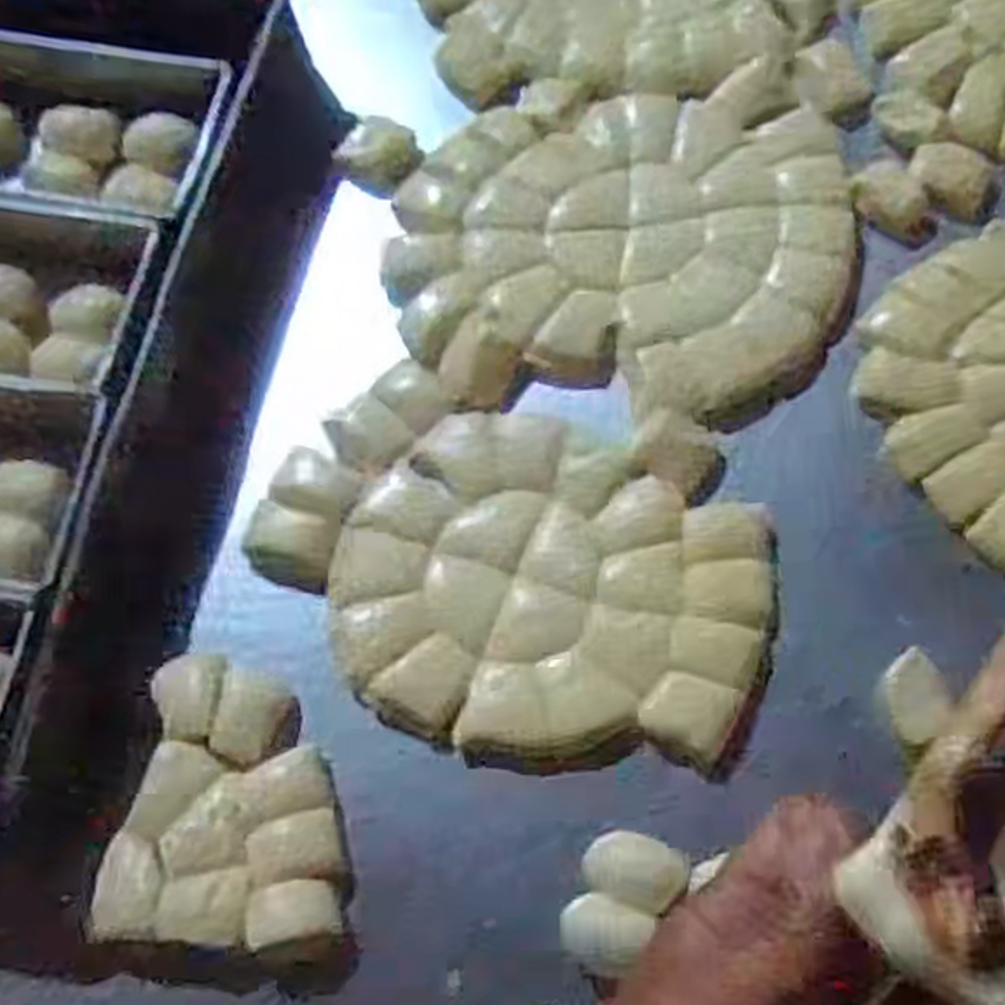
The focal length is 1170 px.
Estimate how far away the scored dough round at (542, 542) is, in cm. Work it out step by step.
Endpoints: (239, 546), (775, 546)
Physical size ≈ 25.8 cm
Size in pixels = 775 - 239 = 536 px
Depth = focal length · physical size / size in pixels = 1170 · 25.8 / 536 = 56.3 cm
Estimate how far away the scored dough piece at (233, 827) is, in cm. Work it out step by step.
Endpoints: (218, 655), (218, 953)
Physical size ≈ 13.3 cm
Size in pixels = 953 - 655 = 298 px
Depth = focal length · physical size / size in pixels = 1170 · 13.3 / 298 = 52.2 cm
